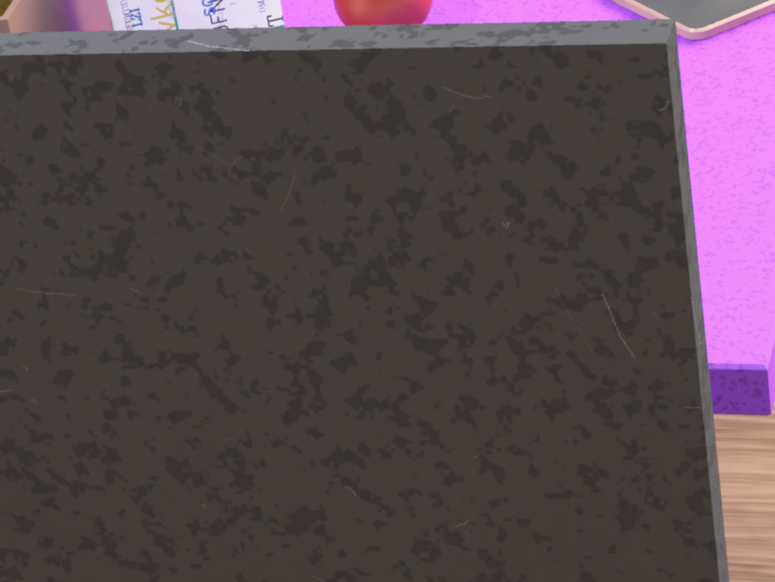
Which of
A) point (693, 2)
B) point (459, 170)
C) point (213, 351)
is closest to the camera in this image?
point (459, 170)

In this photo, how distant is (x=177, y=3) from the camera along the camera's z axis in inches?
58.72

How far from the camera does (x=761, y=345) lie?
1250 millimetres

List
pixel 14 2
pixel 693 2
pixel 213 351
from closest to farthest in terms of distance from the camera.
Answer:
pixel 213 351 < pixel 14 2 < pixel 693 2

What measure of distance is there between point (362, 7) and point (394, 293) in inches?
23.42

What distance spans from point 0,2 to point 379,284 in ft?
2.413

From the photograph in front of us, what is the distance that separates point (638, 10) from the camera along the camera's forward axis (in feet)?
5.204

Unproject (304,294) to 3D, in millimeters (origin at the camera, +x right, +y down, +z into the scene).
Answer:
(-33, 1, 1021)

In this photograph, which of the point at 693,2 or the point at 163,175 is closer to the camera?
the point at 163,175

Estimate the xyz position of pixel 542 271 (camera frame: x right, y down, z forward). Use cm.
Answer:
(6.0, -0.8, 98.7)

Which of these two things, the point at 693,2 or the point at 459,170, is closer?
the point at 459,170

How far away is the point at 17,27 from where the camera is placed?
143.8cm

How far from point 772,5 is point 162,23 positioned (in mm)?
374

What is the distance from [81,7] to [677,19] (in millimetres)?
362

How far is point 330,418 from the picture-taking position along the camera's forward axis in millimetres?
1051

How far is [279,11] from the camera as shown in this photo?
4.948 feet

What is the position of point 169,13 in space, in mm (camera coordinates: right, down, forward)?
(-128, -162, 1493)

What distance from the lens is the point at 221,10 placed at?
150.0 cm

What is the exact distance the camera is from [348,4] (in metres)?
1.583

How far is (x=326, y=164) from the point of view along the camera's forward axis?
98.6 cm

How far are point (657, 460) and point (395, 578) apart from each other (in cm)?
13.6

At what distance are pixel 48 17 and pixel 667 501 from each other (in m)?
0.604

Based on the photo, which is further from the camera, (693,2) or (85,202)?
(693,2)
